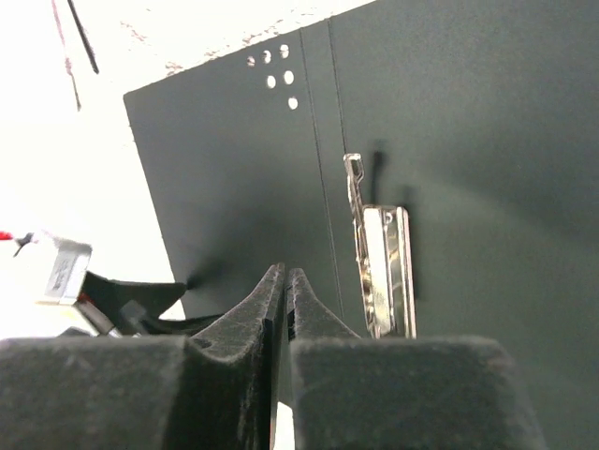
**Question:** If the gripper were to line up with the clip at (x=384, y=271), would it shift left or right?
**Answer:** Looks like right.

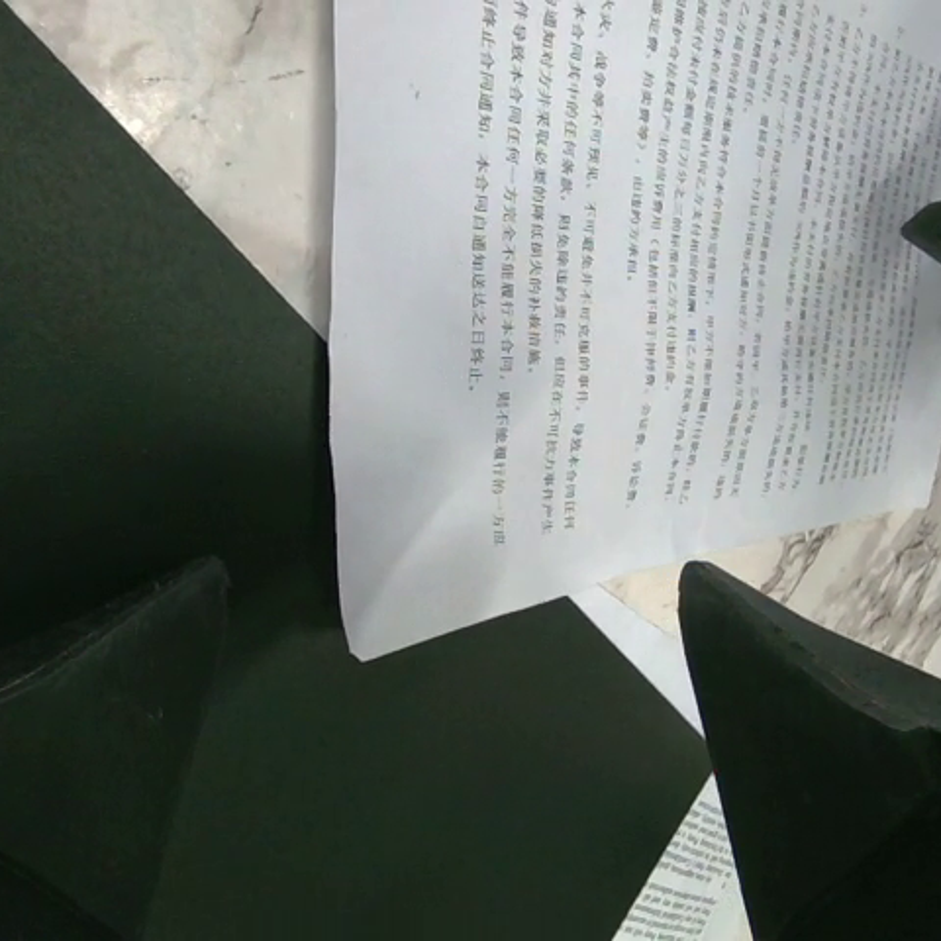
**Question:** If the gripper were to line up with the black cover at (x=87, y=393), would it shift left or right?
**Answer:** Looks like left.

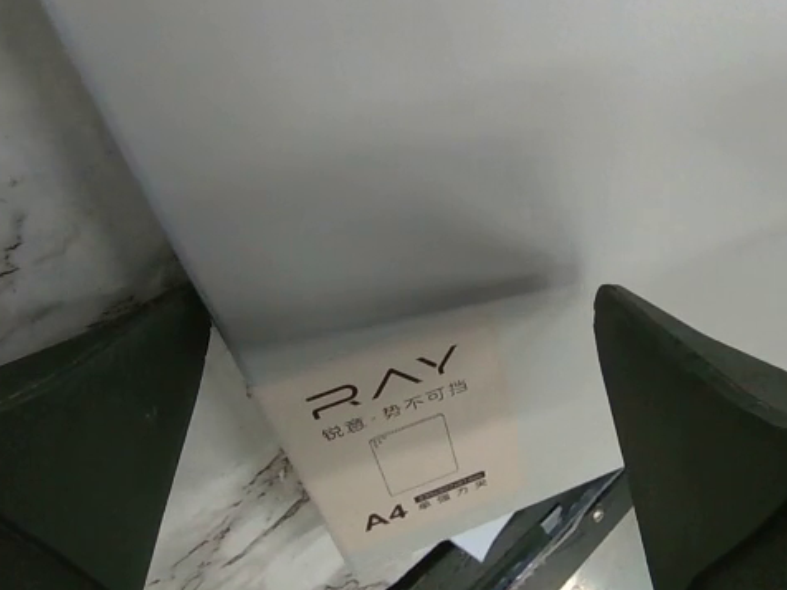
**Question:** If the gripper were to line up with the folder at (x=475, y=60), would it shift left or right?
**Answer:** Looks like right.

